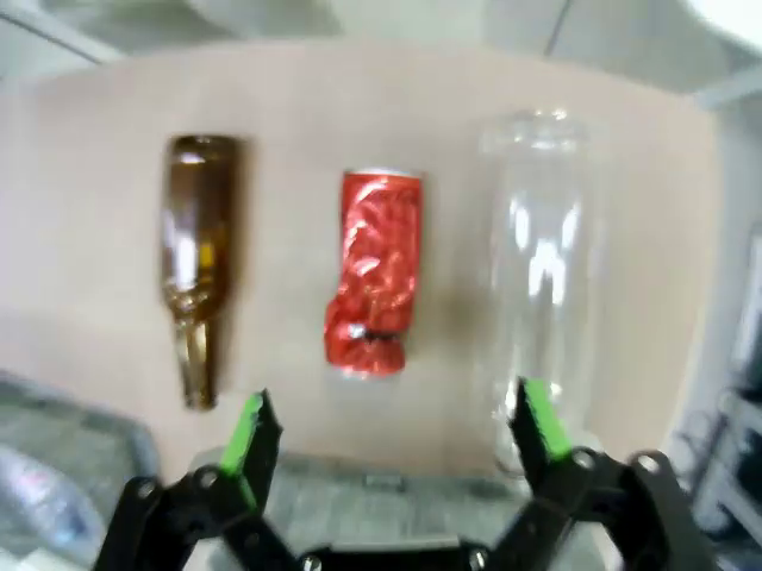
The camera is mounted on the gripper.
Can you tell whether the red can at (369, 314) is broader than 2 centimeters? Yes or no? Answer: yes
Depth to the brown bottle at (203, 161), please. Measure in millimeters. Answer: 250
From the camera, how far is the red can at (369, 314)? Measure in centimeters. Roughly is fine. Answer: 26
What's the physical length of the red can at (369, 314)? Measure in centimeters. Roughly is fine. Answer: 12
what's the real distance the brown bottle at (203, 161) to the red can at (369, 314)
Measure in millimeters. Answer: 143
